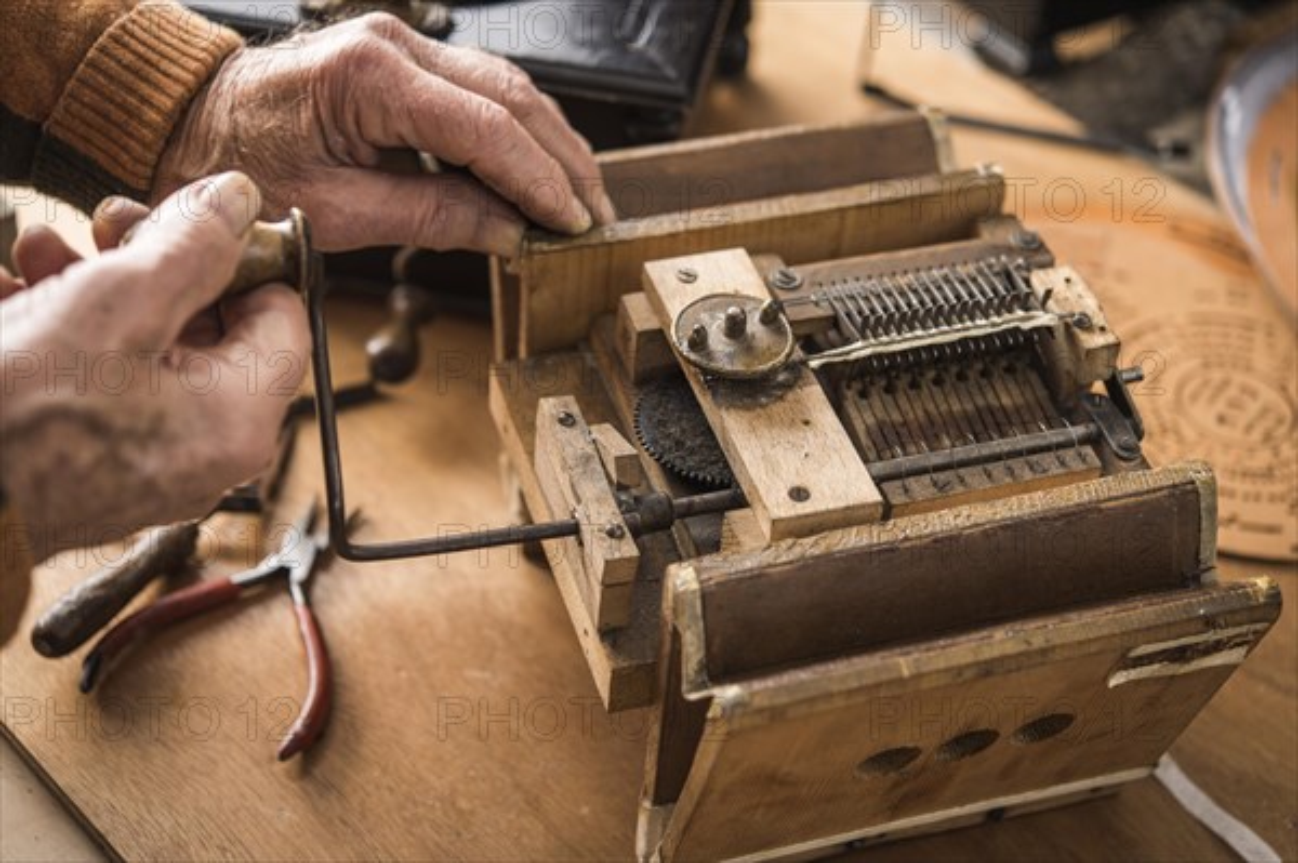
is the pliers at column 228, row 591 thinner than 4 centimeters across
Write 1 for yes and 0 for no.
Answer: 0
